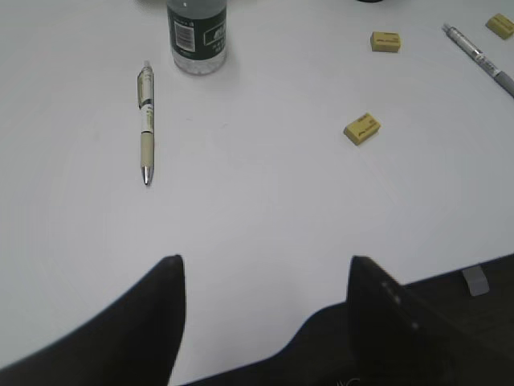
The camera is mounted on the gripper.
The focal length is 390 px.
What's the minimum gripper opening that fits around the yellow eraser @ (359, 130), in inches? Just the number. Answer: 0.9
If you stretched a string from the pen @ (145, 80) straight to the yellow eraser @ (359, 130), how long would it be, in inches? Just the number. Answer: 9.0
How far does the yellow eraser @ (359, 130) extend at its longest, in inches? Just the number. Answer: 1.3
